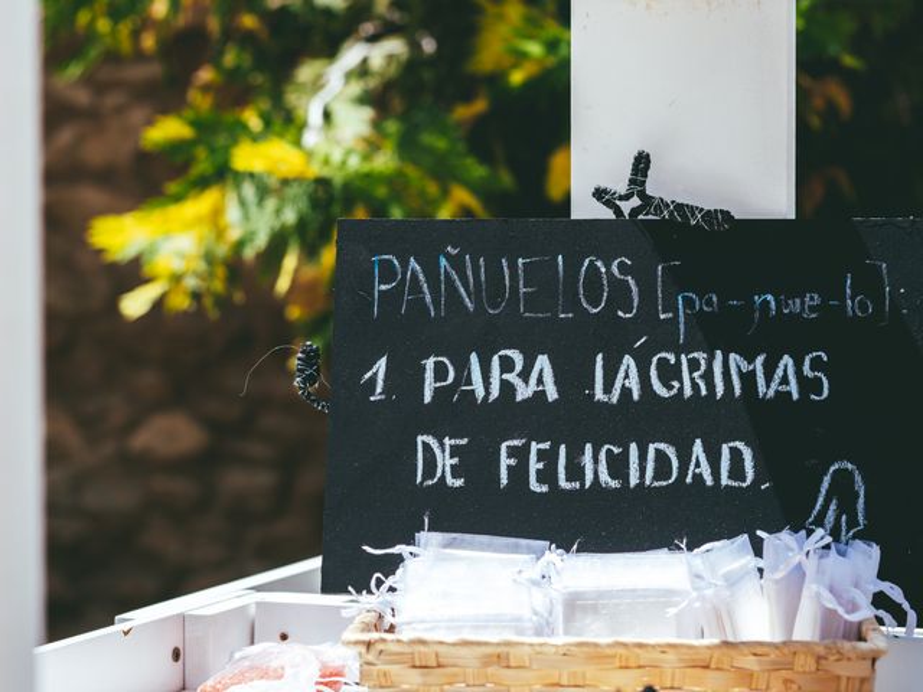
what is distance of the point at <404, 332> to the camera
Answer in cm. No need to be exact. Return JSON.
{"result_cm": 136}
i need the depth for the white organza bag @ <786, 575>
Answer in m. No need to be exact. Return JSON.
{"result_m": 1.22}
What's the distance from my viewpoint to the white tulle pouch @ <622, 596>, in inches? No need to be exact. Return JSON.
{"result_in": 48}
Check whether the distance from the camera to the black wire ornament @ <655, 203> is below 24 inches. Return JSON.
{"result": false}
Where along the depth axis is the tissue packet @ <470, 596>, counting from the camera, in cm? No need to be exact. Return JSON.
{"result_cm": 122}
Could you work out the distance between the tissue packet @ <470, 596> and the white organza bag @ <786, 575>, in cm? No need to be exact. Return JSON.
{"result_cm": 19}
